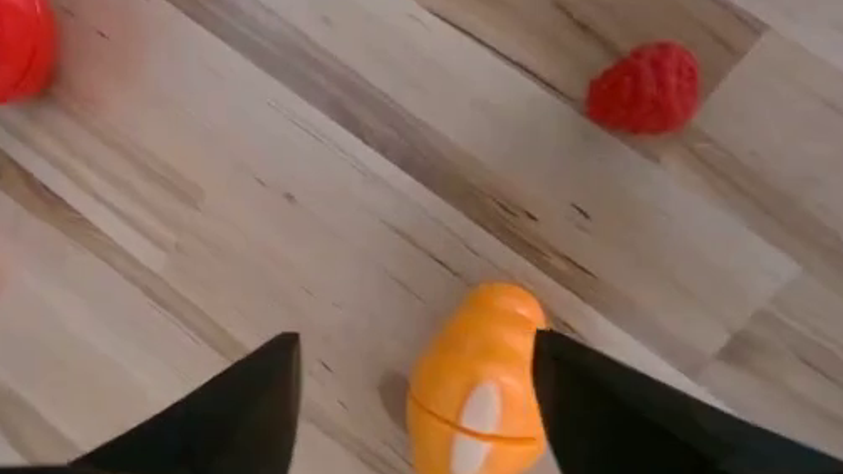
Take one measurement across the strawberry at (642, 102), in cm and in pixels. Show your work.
Physical size ≈ 2.2 cm
Edges: (642, 46), (642, 133)
Size in the image = 133 - 46 = 87 px
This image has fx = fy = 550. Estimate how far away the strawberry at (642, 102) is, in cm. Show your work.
Distance = focal length * physical size / size in the image = 550 * 2.2 / 87 = 13.9 cm
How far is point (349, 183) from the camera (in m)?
0.181
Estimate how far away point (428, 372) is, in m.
0.161
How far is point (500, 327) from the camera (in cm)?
15.7
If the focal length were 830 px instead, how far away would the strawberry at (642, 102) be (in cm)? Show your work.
Distance = focal length * physical size / size in the image = 830 * 2.2 / 87 = 21.0 cm
